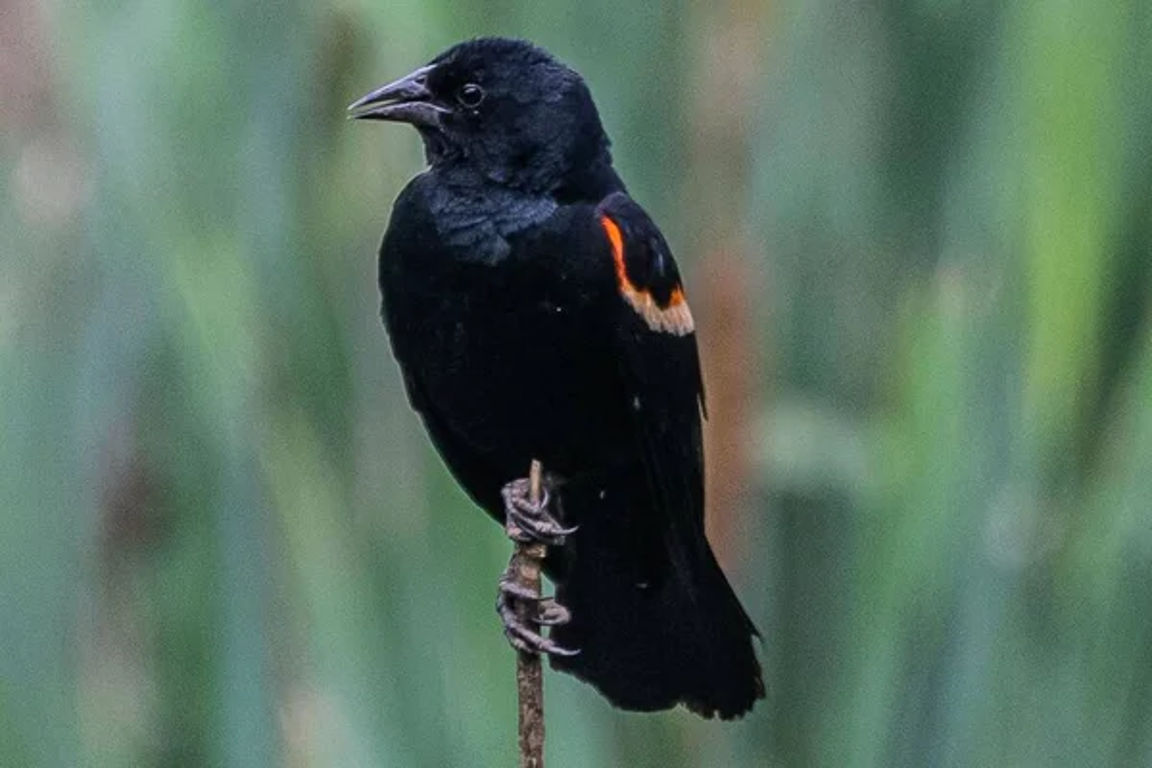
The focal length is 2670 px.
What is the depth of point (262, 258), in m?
0.647
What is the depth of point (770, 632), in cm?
68.9
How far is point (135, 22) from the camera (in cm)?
66.4
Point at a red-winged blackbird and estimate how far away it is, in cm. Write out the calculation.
Pixel: (563, 373)
Endpoints: (448, 50), (701, 713)
Apparent size = √((701 − 448)² + (713 − 50)²) = 710 px
Physical size ≈ 18.8 cm
Distance from the camera = focal length × physical size ÷ apparent size = 2670 × 18.8 ÷ 710 = 70.7 cm
